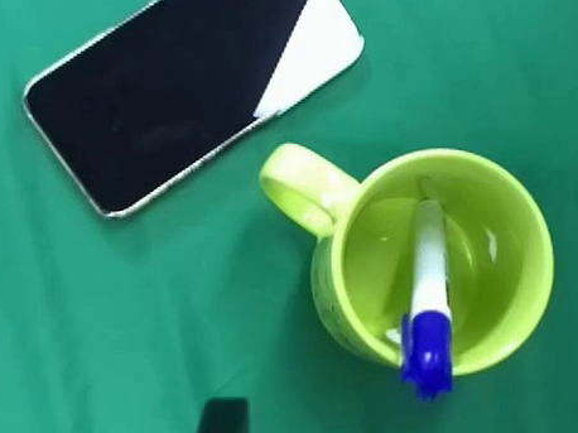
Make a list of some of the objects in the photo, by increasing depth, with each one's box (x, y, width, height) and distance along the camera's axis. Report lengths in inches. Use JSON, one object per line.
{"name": "blue and white marker", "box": [400, 199, 53, 201], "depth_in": 13.1}
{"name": "lime green mug", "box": [260, 144, 293, 231], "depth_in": 15.7}

